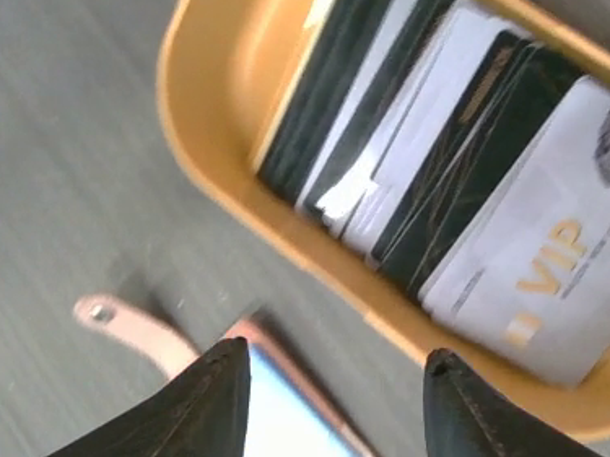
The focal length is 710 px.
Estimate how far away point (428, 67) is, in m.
0.216
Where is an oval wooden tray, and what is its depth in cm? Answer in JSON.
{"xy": [228, 52], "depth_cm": 25.4}
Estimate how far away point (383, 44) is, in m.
0.221
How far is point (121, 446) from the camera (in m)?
0.090
